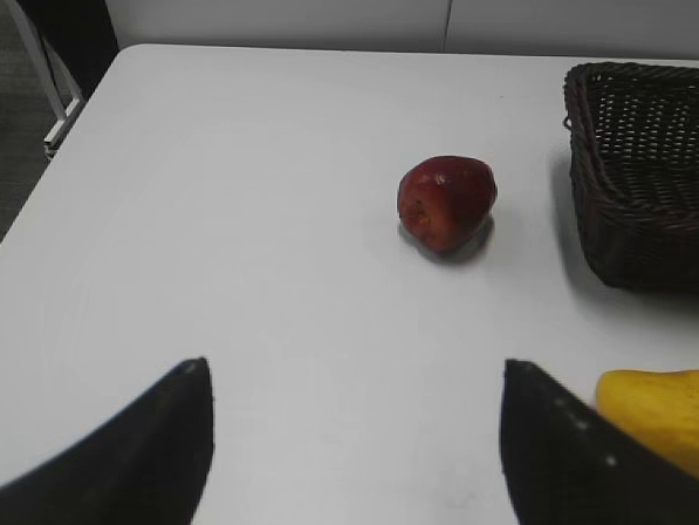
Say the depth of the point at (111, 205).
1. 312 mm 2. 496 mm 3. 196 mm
2
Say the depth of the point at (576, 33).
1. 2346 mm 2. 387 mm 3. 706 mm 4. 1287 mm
3
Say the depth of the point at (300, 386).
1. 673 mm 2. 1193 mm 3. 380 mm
3
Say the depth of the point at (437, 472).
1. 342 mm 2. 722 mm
1
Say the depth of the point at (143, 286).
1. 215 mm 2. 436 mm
2
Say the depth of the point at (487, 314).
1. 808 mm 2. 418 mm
2
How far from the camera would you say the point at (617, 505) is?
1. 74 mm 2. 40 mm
1
